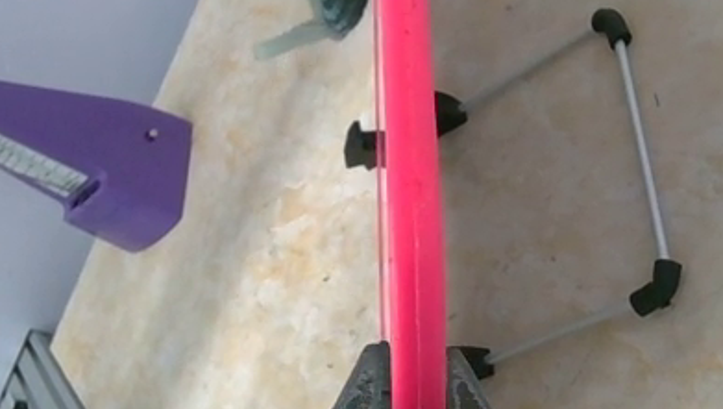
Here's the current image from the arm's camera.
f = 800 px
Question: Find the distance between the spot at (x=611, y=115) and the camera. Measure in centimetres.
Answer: Somewhere near 36.6 centimetres.

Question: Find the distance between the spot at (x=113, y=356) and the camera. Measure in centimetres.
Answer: Somewhere near 70.5 centimetres.

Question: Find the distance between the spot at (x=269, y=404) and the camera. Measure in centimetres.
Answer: Somewhere near 50.2 centimetres.

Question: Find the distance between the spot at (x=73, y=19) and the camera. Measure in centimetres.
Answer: Somewhere near 82.9 centimetres.

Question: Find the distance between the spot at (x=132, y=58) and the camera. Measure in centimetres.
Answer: Somewhere near 86.6 centimetres.

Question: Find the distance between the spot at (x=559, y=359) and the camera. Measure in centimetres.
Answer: Somewhere near 34.3 centimetres.

